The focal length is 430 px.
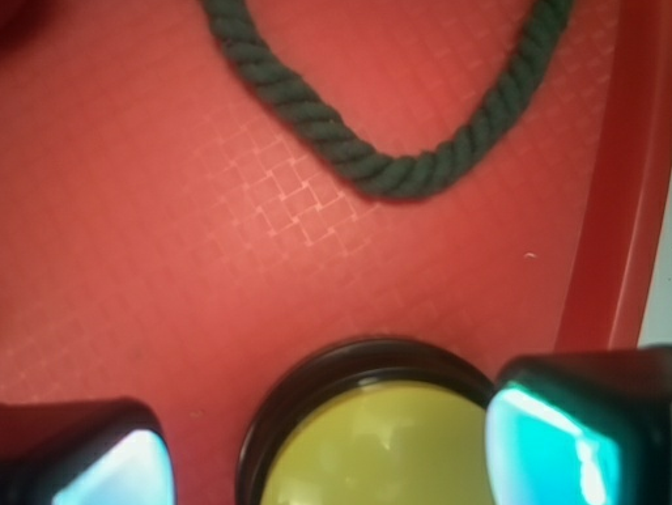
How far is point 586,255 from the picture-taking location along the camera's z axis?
14.2 cm

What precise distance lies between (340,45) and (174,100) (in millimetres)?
57

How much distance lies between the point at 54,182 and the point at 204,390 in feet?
0.27

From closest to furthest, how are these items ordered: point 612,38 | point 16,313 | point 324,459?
1. point 324,459
2. point 16,313
3. point 612,38

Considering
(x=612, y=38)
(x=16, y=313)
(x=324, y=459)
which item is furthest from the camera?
(x=612, y=38)

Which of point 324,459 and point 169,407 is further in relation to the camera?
point 169,407

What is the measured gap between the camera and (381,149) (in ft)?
0.47

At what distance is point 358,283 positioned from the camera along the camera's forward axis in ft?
0.45

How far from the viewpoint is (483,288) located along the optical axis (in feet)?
0.47

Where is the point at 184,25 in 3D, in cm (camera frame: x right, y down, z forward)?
(-4.9, -7.4, 13.9)

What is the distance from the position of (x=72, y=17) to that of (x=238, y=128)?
0.07 meters

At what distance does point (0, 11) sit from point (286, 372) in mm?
140

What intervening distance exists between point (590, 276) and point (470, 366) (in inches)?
2.05

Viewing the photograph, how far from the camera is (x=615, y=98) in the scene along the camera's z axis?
14.8 cm

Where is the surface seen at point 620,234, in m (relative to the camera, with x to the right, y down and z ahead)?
(0.090, -0.006, 0.133)

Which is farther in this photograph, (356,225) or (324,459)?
(356,225)

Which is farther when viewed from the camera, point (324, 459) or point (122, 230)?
point (122, 230)

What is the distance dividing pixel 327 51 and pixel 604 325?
0.12 meters

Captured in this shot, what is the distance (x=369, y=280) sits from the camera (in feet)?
0.46

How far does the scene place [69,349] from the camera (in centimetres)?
13.0

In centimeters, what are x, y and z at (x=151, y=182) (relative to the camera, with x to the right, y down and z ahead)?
(-5.8, -2.2, 13.5)

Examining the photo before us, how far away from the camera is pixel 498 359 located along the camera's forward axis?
0.14 m

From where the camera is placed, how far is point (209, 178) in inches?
5.38
